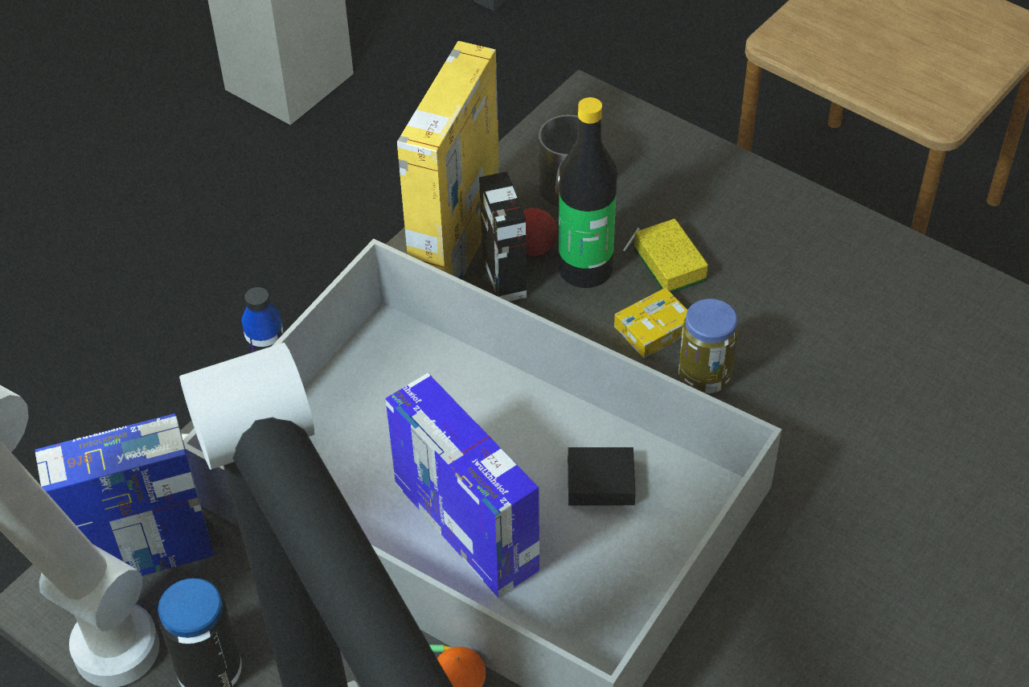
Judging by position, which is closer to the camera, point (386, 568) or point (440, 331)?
point (386, 568)

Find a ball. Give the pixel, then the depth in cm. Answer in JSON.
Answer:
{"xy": [539, 232], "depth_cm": 227.2}

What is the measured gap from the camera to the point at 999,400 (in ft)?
7.033

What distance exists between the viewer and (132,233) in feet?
10.973

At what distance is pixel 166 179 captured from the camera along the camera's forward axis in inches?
135.61

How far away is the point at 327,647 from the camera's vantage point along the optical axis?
1.575 meters

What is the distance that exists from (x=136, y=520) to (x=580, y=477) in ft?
1.764

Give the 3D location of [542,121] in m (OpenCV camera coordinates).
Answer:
(0.042, -0.338, 2.502)

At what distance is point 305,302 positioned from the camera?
10.558 ft

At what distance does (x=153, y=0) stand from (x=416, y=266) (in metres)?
1.949

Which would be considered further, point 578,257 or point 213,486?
point 578,257

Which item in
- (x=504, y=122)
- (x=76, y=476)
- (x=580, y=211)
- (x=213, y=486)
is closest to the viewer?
(x=76, y=476)

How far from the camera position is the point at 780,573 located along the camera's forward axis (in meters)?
1.978

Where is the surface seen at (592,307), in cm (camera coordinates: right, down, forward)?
(10.7, -4.9, 225.7)

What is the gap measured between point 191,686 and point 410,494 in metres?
0.357

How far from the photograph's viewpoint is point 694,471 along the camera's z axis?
2.073 metres

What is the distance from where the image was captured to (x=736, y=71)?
11.945 feet

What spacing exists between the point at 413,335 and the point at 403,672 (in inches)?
39.25
